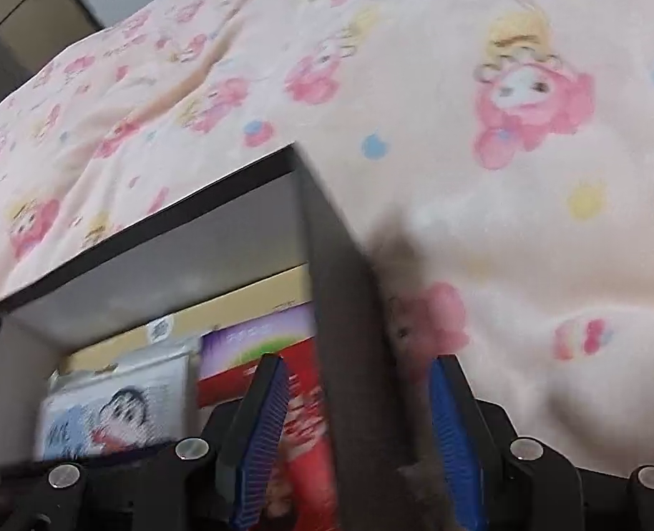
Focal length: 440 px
(1) is the spot at pixel [534, 119] nearer to camera compared to the pink bedspread seen at [613, 134]
1) Yes
2) No
Solution: 2
(2) Say the depth of the spot at pixel [176, 69].
1) 1057 mm
2) 582 mm
3) 320 mm
Solution: 2
(3) Between the spot at pixel [217, 186] and the spot at pixel [575, 288], what's closest to the camera?
1) the spot at pixel [575, 288]
2) the spot at pixel [217, 186]
Solution: 1
(4) Camera-to-spot at pixel [358, 134] range?
1) 294 mm
2) 158 mm
Solution: 1
(5) Is the spot at pixel [41, 162] more in the foreground than the spot at pixel [408, 55]?
1) No
2) Yes
Solution: 1
